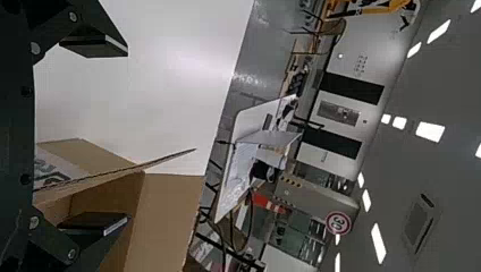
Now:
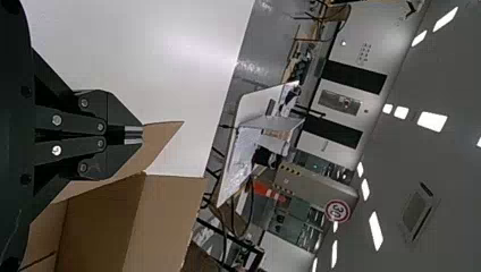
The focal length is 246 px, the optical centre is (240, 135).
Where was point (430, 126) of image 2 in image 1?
[428, 136]
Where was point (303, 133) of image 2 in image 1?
[302, 144]
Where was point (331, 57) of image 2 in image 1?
[329, 69]
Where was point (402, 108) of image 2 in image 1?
[400, 118]
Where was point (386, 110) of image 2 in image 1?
[384, 120]
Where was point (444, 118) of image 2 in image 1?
[441, 128]
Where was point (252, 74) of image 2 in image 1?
[250, 87]
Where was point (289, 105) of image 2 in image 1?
[287, 119]
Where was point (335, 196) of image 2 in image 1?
[335, 208]
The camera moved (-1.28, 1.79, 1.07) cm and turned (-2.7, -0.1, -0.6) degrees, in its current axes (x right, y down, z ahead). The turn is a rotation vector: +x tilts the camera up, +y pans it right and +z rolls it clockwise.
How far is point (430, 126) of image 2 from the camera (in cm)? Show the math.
Same point in image 1: (428, 136)
Lens distortion: small
With the camera's turn undone = (428, 136) rotated by (2.7, 0.1, 0.6) degrees = (429, 126)
Disparity in x = 429 - 430 = -1 px, too small to triangulate
Depth ≈ 446.9 cm
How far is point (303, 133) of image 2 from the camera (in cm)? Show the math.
Same point in image 1: (302, 144)
Lens distortion: small
With the camera's turn undone = (302, 144) rotated by (2.7, 0.1, 0.6) degrees = (302, 133)
Disparity in x = 302 - 303 = -1 px, too small to triangulate
Depth ≈ 1079.7 cm
